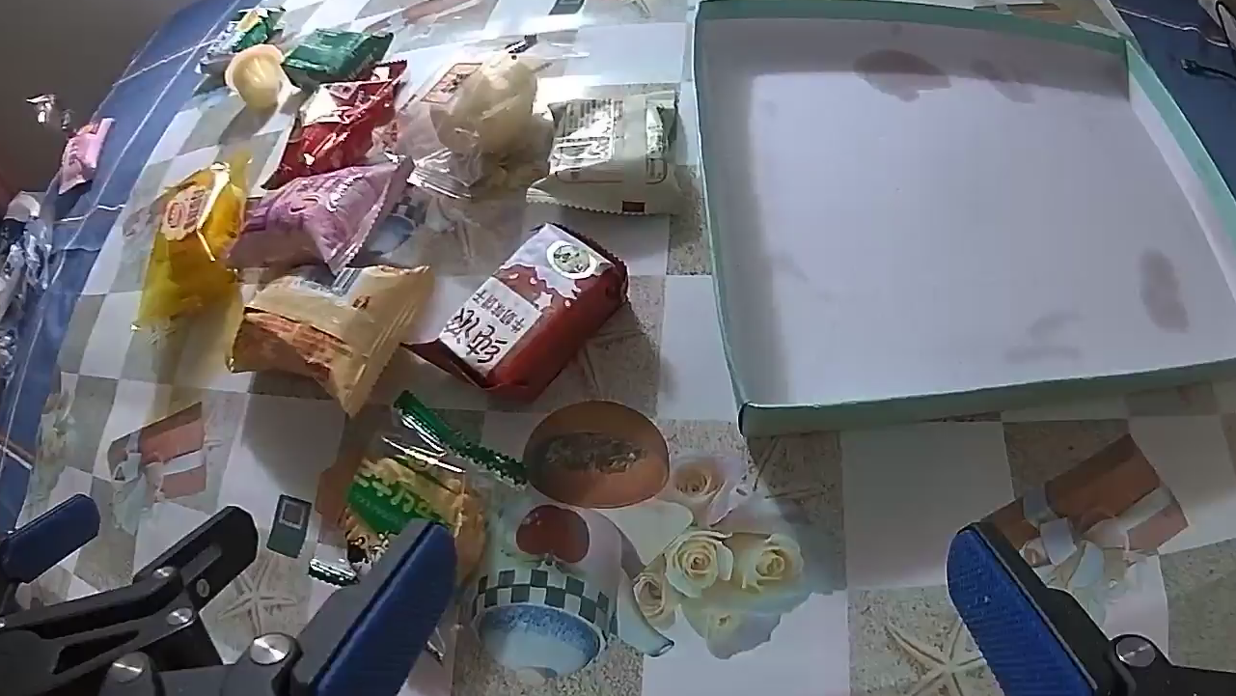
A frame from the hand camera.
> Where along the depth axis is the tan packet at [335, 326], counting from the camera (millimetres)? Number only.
189
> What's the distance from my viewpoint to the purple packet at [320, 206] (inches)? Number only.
8.1
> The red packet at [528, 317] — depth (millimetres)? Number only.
205
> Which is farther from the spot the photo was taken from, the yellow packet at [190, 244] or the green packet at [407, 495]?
yellow packet
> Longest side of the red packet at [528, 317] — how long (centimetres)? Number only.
7.1
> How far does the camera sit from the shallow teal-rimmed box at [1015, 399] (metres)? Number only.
0.192
